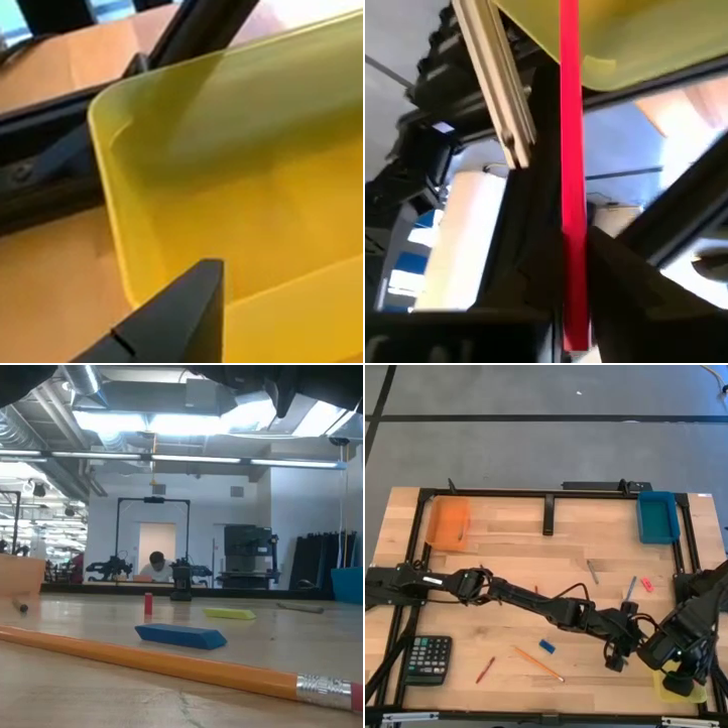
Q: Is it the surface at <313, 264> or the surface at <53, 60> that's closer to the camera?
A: the surface at <313, 264>
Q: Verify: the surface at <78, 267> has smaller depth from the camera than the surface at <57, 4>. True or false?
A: true
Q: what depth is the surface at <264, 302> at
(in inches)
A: 7.0in
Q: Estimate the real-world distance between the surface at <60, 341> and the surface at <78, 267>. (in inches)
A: 1.5in
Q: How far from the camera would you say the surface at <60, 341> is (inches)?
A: 10.1in
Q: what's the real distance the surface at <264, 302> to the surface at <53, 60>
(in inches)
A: 11.2in
